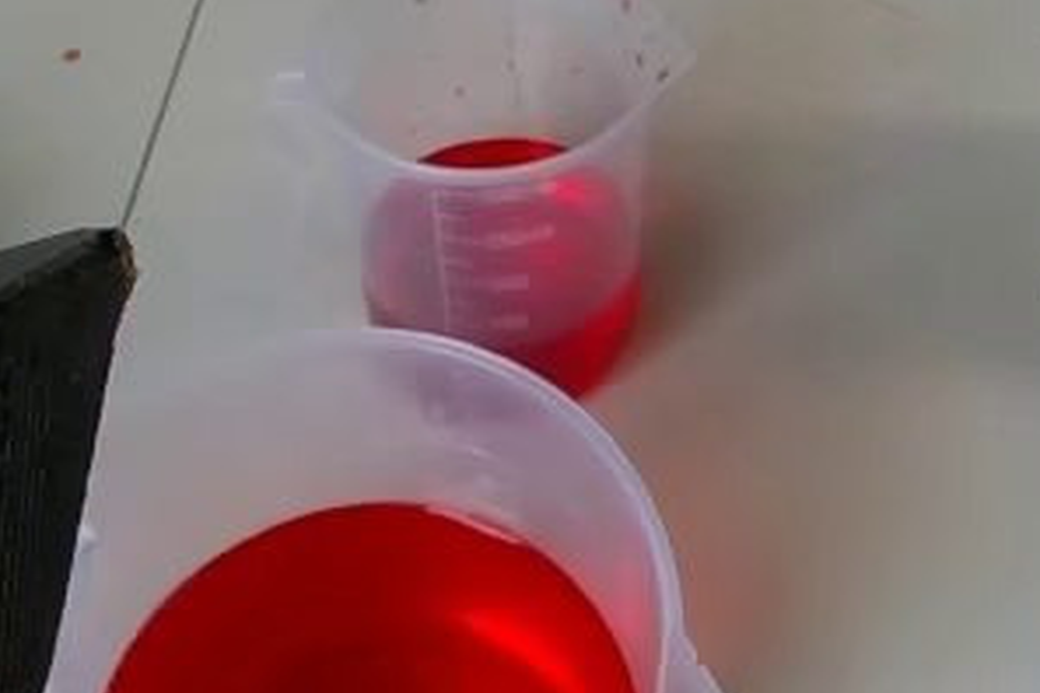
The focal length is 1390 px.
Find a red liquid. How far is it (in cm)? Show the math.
Pixel: (530, 285)
Edge pixels: (365, 281), (639, 281)
Span in the image = 639 - 365 = 274 px
Physical span ≈ 6.2 cm
Depth = focal length × physical span / span in the image = 1390 × 6.2 / 274 = 31.5 cm
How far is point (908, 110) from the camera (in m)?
0.393
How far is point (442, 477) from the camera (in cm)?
23.8
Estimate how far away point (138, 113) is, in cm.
41.2
